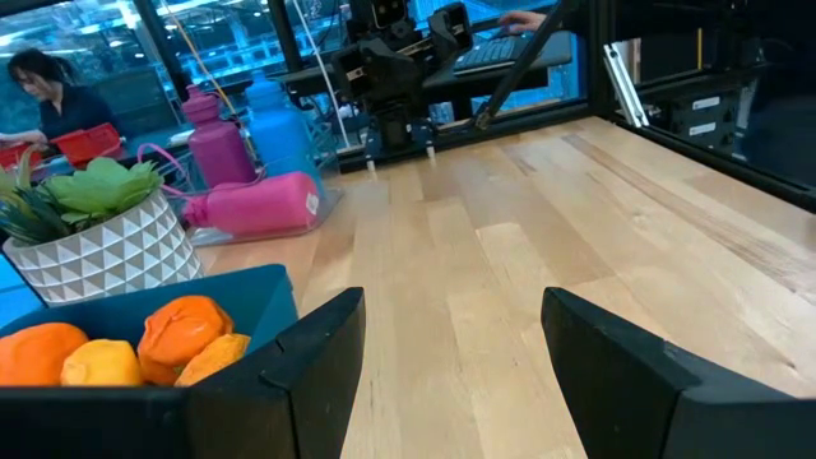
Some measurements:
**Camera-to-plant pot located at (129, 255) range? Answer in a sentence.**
From the viewpoint of this photo, the plant pot is 14.6 inches away.

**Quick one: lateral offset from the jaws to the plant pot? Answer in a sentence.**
The lateral offset of the plant pot from the gripper fingertips is 10.5 inches left.

